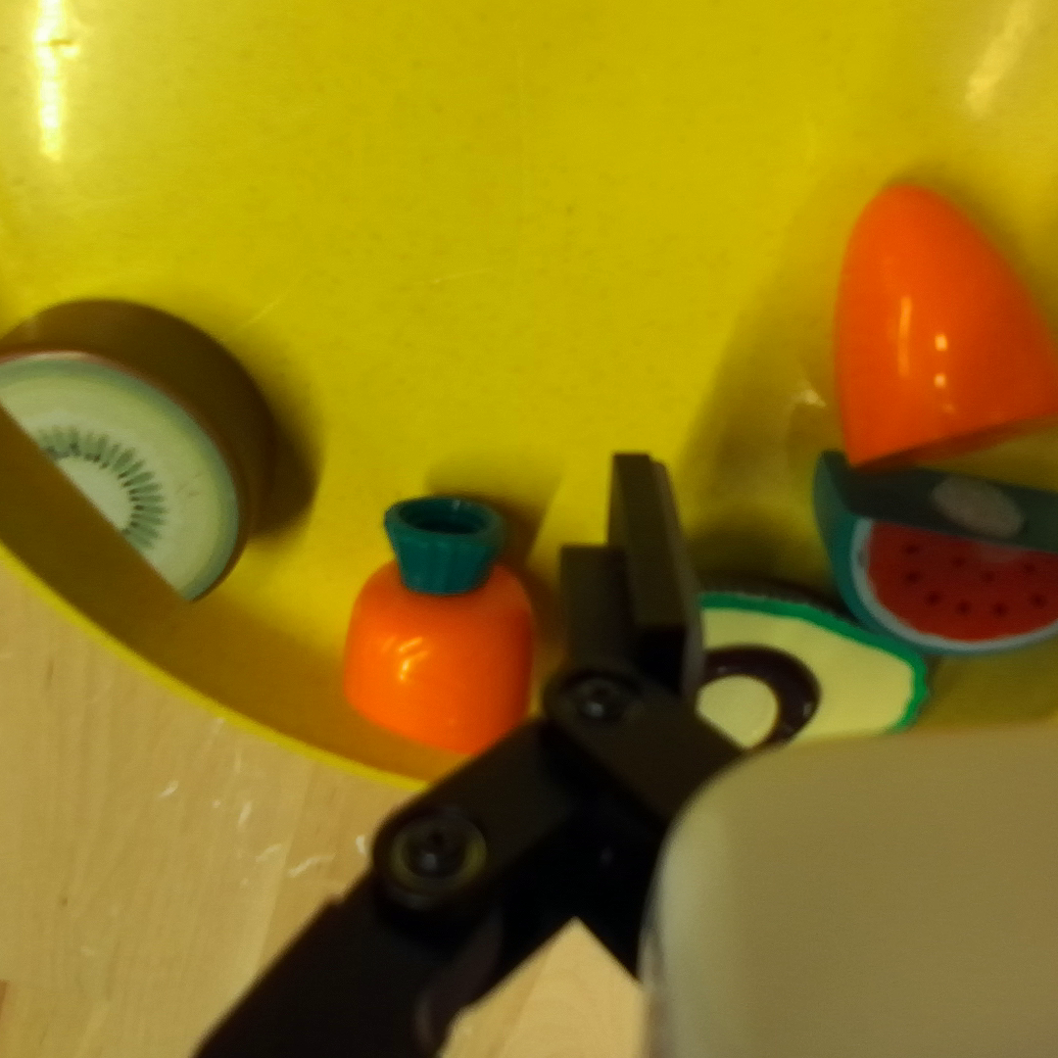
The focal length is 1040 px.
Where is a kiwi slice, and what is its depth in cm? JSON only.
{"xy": [122, 439], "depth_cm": 16.2}
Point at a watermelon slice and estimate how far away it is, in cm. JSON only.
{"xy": [979, 563], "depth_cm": 17.1}
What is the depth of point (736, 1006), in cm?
6.2
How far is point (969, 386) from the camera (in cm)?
15.4
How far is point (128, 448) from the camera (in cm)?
16.2
